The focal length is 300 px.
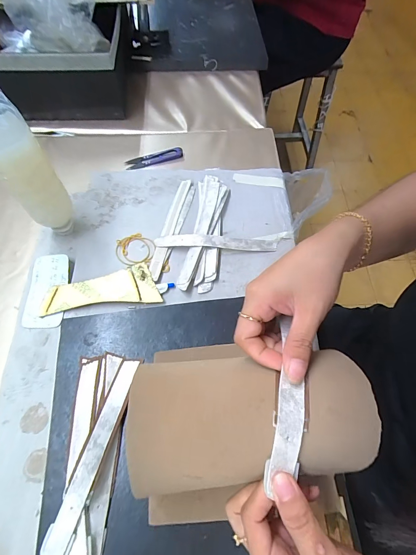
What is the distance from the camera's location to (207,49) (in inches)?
25.01

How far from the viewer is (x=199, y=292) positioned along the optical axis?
1.359ft

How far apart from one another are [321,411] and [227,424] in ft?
0.227

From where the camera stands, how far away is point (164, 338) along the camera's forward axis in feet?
1.200

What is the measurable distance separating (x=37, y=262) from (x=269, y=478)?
394mm

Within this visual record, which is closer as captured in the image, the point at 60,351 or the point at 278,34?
the point at 60,351

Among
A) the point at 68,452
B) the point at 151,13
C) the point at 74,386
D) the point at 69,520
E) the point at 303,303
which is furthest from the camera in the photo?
the point at 151,13

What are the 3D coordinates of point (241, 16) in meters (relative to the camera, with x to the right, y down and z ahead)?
(0.078, -0.609, 0.695)

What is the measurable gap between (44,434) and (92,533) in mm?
116

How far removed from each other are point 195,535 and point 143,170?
495 mm

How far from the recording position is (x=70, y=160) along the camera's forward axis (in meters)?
0.522

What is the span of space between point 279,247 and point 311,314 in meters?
0.232

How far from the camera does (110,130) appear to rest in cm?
56.5

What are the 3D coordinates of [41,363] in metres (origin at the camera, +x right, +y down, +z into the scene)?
(-0.208, 0.107, 0.371)

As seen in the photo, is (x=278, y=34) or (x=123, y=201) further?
(x=278, y=34)

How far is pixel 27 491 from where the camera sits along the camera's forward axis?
31.6 centimetres

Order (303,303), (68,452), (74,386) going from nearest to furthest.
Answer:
(303,303) < (68,452) < (74,386)

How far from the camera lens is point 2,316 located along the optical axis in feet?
1.309

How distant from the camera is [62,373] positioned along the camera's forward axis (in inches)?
13.61

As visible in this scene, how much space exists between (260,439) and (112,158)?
1.618 ft

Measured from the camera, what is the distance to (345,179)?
56.56 inches

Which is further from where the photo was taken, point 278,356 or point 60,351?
point 60,351

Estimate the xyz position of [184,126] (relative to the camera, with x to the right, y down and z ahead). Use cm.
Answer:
(-4.5, -28.7, 56.7)
